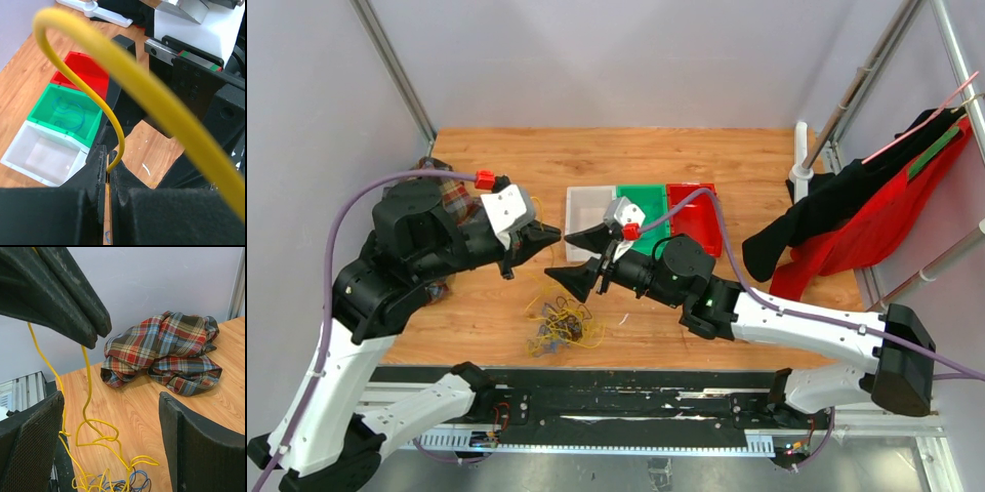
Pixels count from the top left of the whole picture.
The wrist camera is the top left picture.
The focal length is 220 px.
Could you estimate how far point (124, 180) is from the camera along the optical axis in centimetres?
8.8

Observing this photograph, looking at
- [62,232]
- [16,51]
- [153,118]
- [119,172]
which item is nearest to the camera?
[62,232]

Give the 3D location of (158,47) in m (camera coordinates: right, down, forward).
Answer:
(0.027, -0.056, 0.166)

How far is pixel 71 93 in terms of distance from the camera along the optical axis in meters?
0.57

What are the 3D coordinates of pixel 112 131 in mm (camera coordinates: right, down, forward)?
(-9, 8, 203)

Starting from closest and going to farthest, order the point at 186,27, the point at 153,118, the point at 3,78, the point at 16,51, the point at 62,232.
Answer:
the point at 62,232 < the point at 186,27 < the point at 153,118 < the point at 3,78 < the point at 16,51

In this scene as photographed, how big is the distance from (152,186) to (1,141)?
17.42 inches

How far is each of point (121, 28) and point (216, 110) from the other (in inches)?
27.82

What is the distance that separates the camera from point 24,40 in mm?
802

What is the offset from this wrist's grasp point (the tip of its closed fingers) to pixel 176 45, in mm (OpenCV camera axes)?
(48, -75, 12)

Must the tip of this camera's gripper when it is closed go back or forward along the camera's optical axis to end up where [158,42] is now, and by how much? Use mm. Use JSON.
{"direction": "forward", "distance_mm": 22}

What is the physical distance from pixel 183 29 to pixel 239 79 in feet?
0.16

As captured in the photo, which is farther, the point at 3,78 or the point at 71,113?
the point at 3,78

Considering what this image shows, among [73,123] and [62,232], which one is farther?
[73,123]

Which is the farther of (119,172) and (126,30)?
(126,30)

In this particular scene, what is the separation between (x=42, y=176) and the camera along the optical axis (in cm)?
55.5

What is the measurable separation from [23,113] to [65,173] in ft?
0.80

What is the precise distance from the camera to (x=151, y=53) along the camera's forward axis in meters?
0.17

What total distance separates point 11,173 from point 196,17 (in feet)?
1.94

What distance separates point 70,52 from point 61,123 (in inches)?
8.21

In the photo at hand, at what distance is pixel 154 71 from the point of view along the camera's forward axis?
0.630 feet

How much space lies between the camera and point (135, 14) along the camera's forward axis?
704 millimetres

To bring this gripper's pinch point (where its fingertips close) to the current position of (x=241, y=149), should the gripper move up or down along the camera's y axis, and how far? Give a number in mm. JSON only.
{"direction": "down", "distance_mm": 44}

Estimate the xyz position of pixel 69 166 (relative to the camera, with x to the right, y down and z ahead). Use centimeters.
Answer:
(-13.8, 11.4, 56.0)

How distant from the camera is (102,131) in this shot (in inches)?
7.78

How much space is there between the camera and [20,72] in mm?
733

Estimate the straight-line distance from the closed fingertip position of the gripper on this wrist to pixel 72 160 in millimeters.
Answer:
441
